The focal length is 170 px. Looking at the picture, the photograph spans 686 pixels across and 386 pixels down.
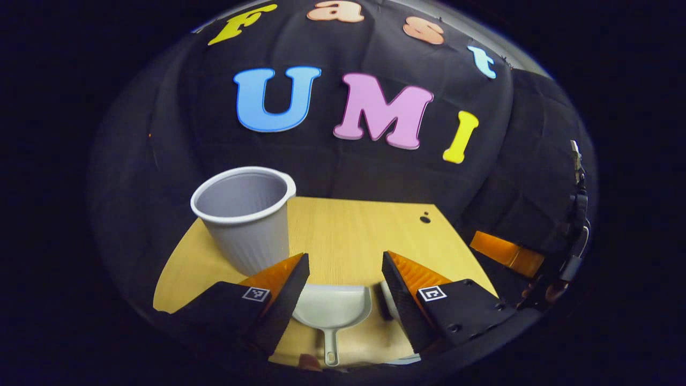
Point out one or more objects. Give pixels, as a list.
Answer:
- grey cup-shaped garbage bin (243, 214)
- small brownish scrap (307, 362)
- small white dustpan (332, 307)
- wooden desktop (348, 236)
- white broom (387, 303)

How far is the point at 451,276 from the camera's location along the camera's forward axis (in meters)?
0.377

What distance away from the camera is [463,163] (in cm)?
53.5

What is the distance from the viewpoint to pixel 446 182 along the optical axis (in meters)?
0.591
